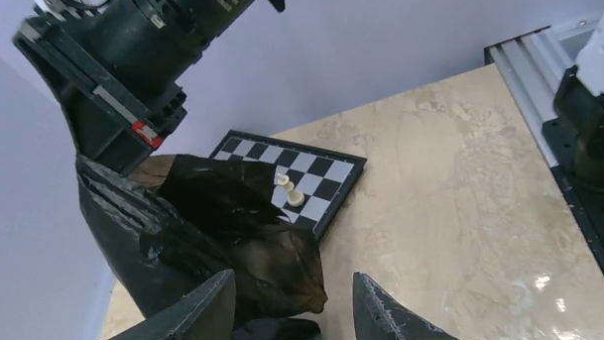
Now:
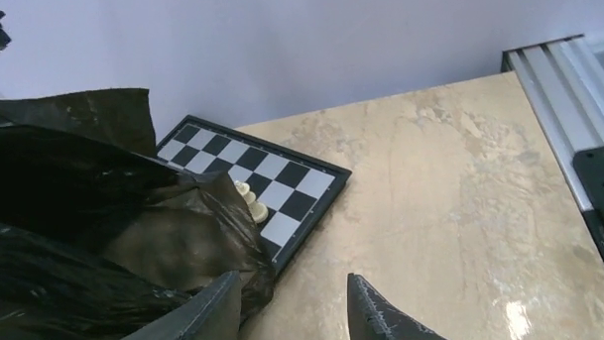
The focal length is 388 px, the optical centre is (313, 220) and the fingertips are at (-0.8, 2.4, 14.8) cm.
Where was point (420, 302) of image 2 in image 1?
[427, 251]
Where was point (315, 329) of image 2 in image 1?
[349, 279]
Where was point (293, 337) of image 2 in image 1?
[332, 287]
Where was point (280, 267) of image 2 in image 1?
[317, 237]
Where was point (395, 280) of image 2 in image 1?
[407, 237]
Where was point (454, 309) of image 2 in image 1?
[454, 252]
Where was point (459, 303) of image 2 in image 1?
[457, 248]
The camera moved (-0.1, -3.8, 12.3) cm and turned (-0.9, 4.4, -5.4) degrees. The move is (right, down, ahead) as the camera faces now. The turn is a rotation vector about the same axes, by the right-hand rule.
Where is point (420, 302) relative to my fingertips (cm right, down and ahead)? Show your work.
In image 1: (427, 251)
Lens distortion: small
Without the rotation = (427, 251) rotated by (0.9, -4.4, 5.4) degrees = (392, 253)
Parallax in y = 253 - 302 = -49 px
Pixels from centre = 253 - 220 = 33 px
Depth = (focal length * move down - pixels from centre * move ahead) / parallax = (388 * (-3.8) - 33 * 12.3) / (-49) = (-1474.4 - 405.9) / (-49) = -1880.3 / (-49) = 38.4 cm
Right of the camera = (x - centre x) * depth / focal length = (420 - 313) * 38.4 / 388 = 10.6 cm
Down from the camera = (y - centre y) * depth / focal length = (302 - 220) * 38.4 / 388 = 8.1 cm
Offset = (right, down, depth) - fingertips = (10.6, 8.1, 38.4) - (-0.8, 2.4, 14.8) = (11.4, 5.7, 23.6) cm
Would closing now pinch that exact spot? no
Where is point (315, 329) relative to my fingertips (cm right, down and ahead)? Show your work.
In image 1: (349, 279)
Lens distortion: small
Without the rotation = (349, 279) rotated by (0.9, -4.4, 5.4) degrees = (314, 274)
Parallax in y = 274 - 329 = -55 px
Pixels from centre = 274 - 220 = 54 px
Depth = (focal length * move down - pixels from centre * move ahead) / parallax = (388 * (-3.8) - 54 * 12.3) / (-55) = (-1474.4 - 664.2) / (-55) = -2138.6 / (-55) = 38.9 cm
Right of the camera = (x - centre x) * depth / focal length = (315 - 313) * 38.9 / 388 = 0.2 cm
Down from the camera = (y - centre y) * depth / focal length = (329 - 220) * 38.9 / 388 = 10.9 cm
Offset = (right, down, depth) - fingertips = (0.2, 10.9, 38.9) - (-0.8, 2.4, 14.8) = (1.0, 8.5, 24.1) cm
Would closing now pinch that exact spot? no
